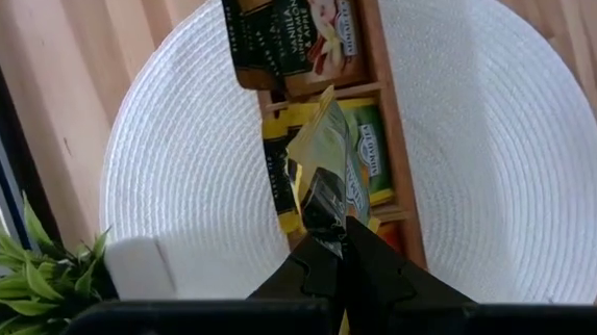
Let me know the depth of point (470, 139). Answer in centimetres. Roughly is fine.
23 cm

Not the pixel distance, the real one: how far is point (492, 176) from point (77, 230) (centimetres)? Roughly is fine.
32 cm

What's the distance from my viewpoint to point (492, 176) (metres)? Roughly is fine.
0.23 m

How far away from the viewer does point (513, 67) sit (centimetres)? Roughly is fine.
23 cm

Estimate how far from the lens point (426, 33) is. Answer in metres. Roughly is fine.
0.23 m

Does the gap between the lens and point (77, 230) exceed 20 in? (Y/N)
N

